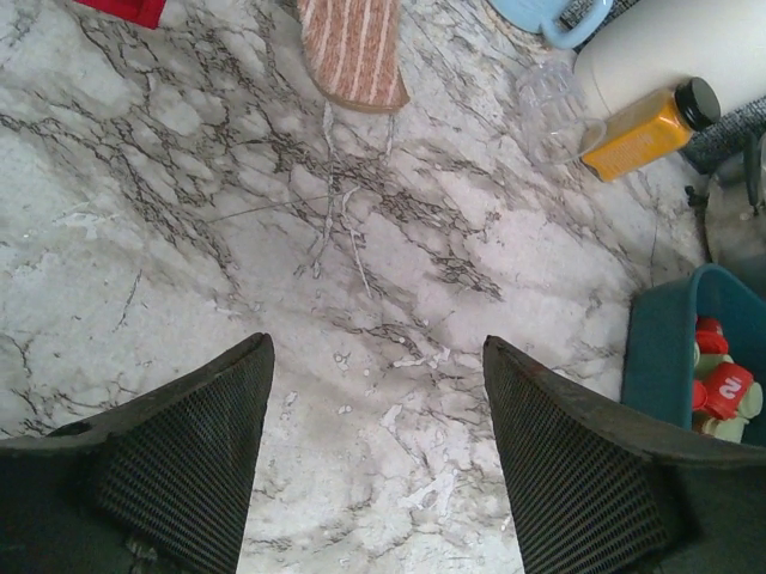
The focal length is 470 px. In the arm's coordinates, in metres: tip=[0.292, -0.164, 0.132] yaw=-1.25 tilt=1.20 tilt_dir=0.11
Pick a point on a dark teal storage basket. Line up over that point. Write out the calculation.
Dark teal storage basket: pixel (658, 382)
Where the gripper would land: (256, 376)
Error right in the picture: about 0.308 m
Error up in the picture: about 0.006 m
Picture right, in the arm's axes = (cos(yaw), sin(yaw)) = (cos(-1.25), sin(-1.25)) = (0.315, -0.949)
Picture up, in the arm's axes = (-sin(yaw), cos(yaw)) = (0.949, 0.315)
Move = error right * picture right + error up * picture up = 0.308 * (0.315, -0.949) + 0.006 * (0.949, 0.315) = (0.103, -0.290) m
Goal = tip + move = (0.292, -0.164) + (0.103, -0.290) = (0.395, -0.454) m
Distance to move = sqrt(0.103^2 + (-0.290)^2) = 0.308 m
Lined up to begin with (within 0.02 m)? 0.308 >= 0.02, so no
